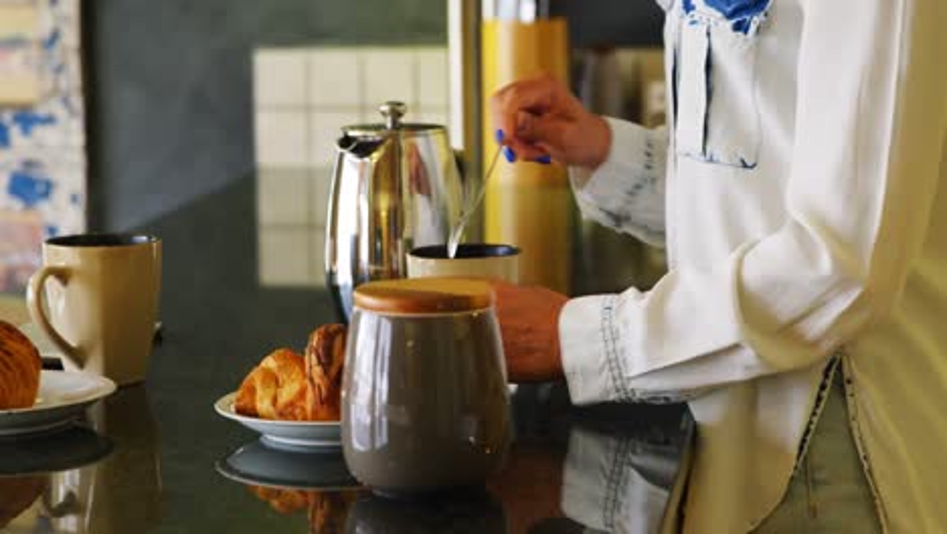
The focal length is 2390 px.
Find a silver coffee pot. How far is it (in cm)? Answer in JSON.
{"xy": [387, 201], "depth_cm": 200.8}
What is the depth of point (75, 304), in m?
1.881
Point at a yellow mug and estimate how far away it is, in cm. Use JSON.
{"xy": [100, 302], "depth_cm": 188.2}
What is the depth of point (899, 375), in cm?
187.1
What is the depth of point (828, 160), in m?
1.717
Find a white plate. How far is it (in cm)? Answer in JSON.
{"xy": [284, 427], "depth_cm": 169.2}
